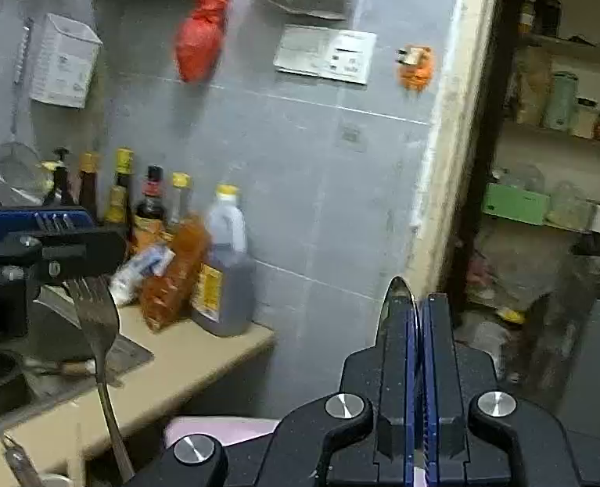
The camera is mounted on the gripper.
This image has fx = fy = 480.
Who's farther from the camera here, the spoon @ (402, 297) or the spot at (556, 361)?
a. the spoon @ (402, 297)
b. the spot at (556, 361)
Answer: b
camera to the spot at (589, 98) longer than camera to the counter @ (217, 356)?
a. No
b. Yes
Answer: b
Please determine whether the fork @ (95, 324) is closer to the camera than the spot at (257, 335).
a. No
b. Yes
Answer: b
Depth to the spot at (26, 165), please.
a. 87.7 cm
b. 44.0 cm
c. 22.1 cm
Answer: a
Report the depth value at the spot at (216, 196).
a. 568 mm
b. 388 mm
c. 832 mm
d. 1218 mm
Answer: c
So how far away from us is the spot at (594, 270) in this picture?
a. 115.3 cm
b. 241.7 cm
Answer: a
